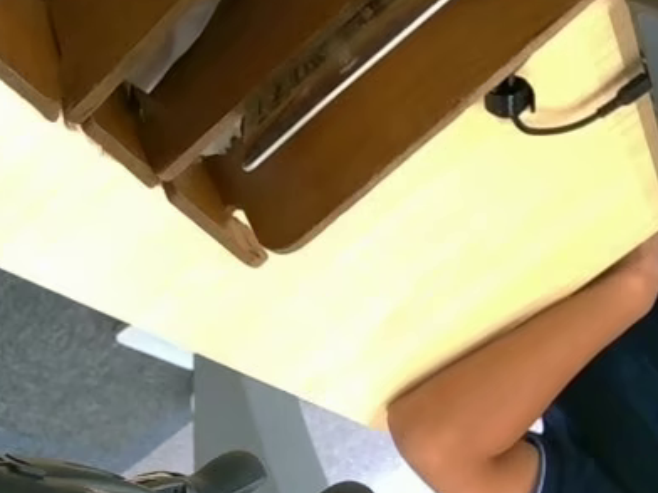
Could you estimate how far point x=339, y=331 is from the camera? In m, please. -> ~0.465 m.
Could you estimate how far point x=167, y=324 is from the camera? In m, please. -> ~0.388 m.
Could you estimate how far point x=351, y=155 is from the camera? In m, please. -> ~0.174 m.
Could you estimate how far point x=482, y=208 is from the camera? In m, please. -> ~0.431 m.
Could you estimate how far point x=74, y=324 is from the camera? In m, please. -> ~1.391 m.
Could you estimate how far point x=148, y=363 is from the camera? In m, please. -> ~1.554 m.
